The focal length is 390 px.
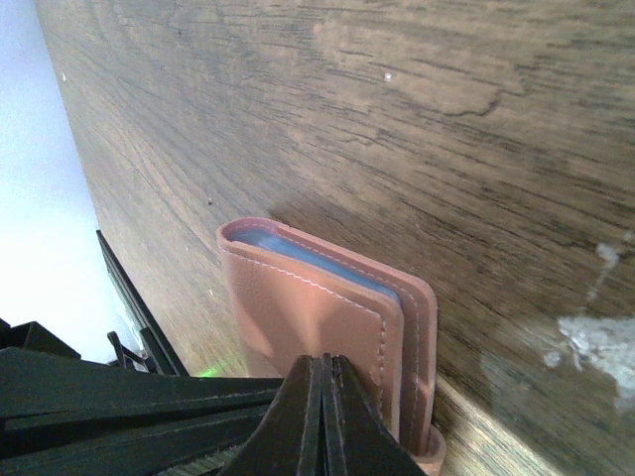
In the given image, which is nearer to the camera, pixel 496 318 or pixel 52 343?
pixel 496 318

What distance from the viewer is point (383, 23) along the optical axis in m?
0.072

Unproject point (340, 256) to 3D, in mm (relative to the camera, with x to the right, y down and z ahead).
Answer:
(6, 5, 100)

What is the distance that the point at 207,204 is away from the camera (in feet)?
0.567

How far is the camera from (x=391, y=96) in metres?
0.076

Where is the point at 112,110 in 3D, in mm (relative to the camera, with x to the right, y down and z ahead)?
(-136, -85, 257)

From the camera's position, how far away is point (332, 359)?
0.091m

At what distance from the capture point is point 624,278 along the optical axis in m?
0.054

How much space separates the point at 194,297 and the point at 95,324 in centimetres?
53.2

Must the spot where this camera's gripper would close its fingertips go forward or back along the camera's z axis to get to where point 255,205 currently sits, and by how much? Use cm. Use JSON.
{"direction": "forward", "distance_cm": 4.2}

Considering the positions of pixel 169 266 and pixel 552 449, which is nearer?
pixel 552 449

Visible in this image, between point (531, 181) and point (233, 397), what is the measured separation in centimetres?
8.3

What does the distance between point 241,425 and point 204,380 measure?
15 mm

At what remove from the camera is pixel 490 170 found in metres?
0.065

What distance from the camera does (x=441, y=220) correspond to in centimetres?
7.6

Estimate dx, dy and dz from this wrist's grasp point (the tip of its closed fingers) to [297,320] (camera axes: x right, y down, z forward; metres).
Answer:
(-0.006, -0.013, 0.007)

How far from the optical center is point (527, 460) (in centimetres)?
7.8

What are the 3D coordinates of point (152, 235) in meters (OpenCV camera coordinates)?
(-0.119, -0.002, 0.280)

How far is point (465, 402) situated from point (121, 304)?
23.47 inches

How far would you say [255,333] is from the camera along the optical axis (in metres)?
0.121

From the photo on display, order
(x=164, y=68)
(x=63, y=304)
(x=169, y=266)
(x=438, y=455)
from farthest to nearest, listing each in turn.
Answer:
(x=63, y=304), (x=169, y=266), (x=164, y=68), (x=438, y=455)

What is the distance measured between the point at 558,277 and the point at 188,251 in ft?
0.635

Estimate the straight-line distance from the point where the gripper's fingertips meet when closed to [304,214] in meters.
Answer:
0.045

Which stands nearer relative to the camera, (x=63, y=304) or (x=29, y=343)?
(x=29, y=343)

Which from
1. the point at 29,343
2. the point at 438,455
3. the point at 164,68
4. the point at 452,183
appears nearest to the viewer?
the point at 452,183

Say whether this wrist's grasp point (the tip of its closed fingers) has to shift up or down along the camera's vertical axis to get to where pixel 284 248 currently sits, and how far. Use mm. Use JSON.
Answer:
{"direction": "up", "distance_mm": 31}

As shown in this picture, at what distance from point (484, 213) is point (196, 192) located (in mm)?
141
